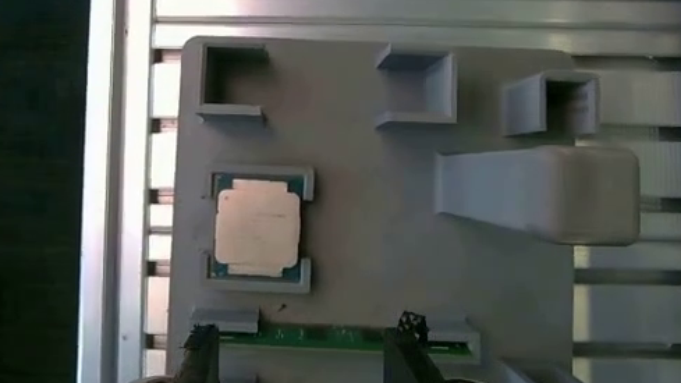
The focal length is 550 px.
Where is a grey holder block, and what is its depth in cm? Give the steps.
Location: (568, 195)
Endpoints: (537, 146), (537, 237)
Size in the image = 237 - 146 = 91 px
Real size ≈ 2.8 cm
Distance from the camera = focal length · real size / size in the image = 550 · 2.8 / 91 = 16.9 cm
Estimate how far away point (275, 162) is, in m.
0.303
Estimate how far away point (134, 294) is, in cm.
30.7
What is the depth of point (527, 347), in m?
0.296
